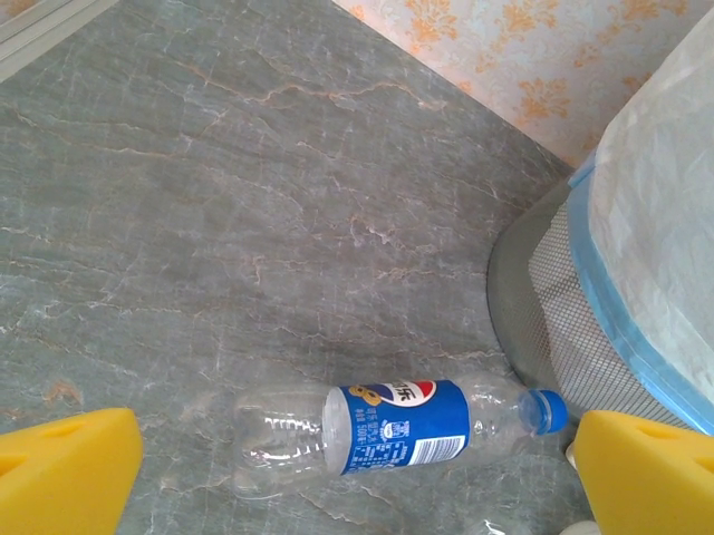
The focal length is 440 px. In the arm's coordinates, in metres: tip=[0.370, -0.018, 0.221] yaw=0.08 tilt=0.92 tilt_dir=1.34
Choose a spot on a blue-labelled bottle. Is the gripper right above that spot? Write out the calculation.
Blue-labelled bottle: pixel (396, 429)
Spot straight below the gripper: (237, 447)
Gap right in the picture: about 0.081 m
Gap up in the picture: about 0.009 m
Picture right, in the arm's axes = (cos(yaw), sin(yaw)) = (cos(0.08), sin(0.08)) = (0.997, 0.080)
Picture up, in the arm's axes = (-sin(yaw), cos(yaw)) = (-0.080, 0.997)
Move = gap right * picture right + gap up * picture up = 0.081 * (0.997, 0.080) + 0.009 * (-0.080, 0.997) = (0.080, 0.015) m
Target = tip + move = (0.370, -0.018) + (0.080, 0.015) = (0.450, -0.003) m
Distance to move = sqrt(0.080^2 + 0.015^2) = 0.081 m
Lined up (within 0.02 m)? 0.081 >= 0.02, so no
